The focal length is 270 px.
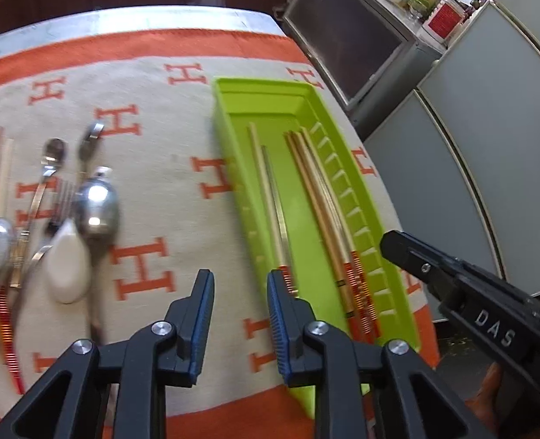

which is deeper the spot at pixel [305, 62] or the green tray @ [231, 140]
The spot at pixel [305, 62]
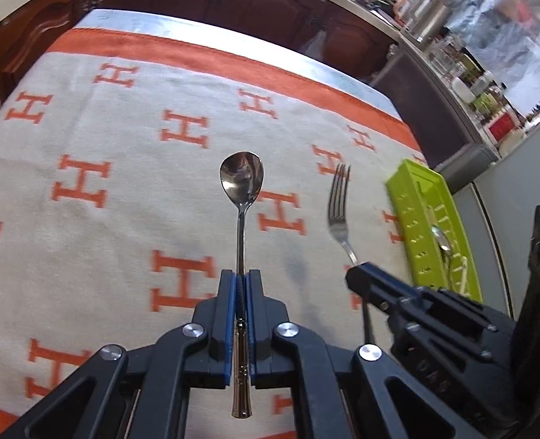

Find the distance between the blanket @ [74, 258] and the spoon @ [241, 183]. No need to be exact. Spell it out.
Thirteen centimetres
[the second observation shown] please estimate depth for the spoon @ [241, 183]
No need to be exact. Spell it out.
Fifteen centimetres
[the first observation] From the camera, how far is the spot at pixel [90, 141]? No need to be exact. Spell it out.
Twenty centimetres
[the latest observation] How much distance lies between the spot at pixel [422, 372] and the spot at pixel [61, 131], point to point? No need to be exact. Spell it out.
Thirty centimetres
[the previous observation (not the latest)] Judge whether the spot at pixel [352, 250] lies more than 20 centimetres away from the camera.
Yes
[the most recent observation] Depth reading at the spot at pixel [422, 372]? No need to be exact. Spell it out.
Nine centimetres
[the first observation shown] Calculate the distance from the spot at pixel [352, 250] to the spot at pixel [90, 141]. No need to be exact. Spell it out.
Twenty-seven centimetres
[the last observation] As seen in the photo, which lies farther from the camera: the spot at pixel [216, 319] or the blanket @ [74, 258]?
The blanket @ [74, 258]
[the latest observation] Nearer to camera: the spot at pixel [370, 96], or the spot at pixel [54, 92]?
The spot at pixel [54, 92]
